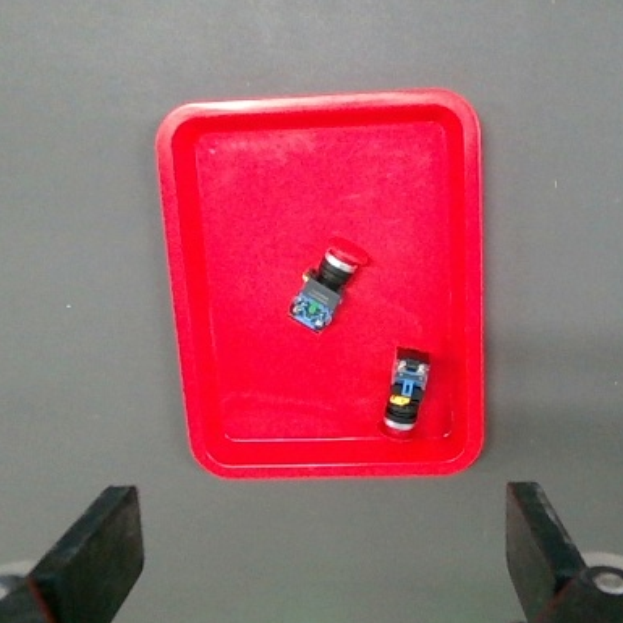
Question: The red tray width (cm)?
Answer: roughly 26.9 cm

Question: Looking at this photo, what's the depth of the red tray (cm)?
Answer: 54.6 cm.

